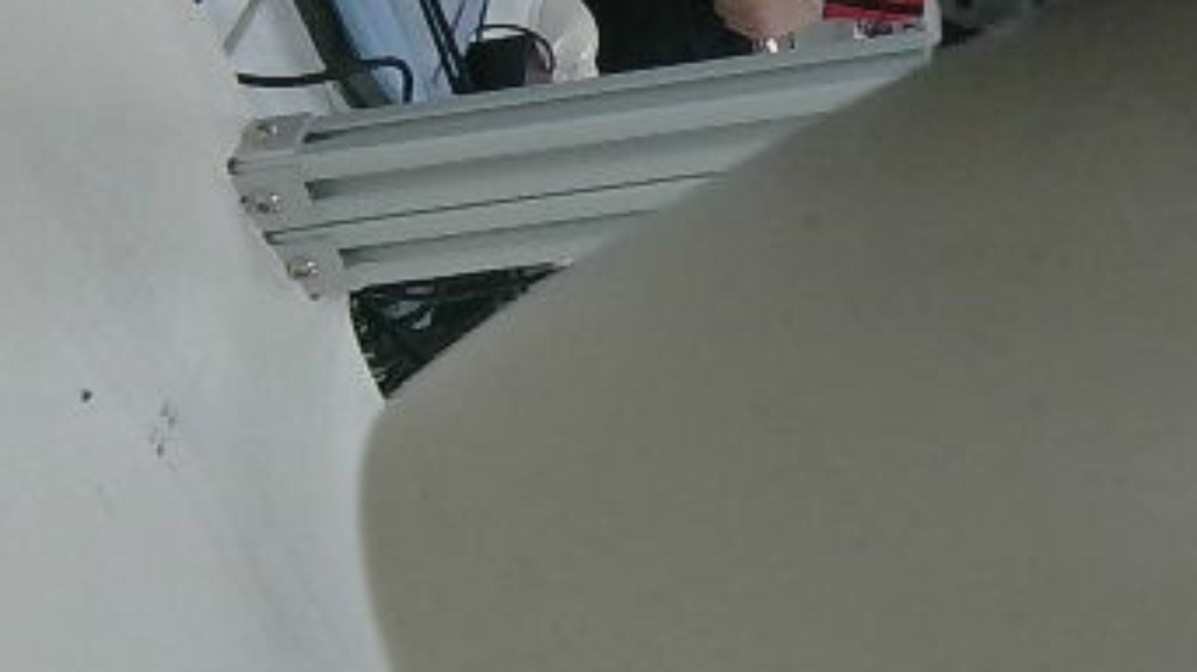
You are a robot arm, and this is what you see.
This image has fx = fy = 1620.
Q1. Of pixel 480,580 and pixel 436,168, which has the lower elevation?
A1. pixel 436,168

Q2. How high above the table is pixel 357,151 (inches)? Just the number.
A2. 1.9

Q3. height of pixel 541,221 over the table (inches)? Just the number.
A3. 4.2

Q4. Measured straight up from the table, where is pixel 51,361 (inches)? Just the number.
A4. 0.0

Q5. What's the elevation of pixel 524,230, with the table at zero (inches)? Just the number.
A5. 3.9

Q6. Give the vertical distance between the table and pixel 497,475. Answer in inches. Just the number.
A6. 9.6

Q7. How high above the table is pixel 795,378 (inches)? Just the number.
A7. 10.7

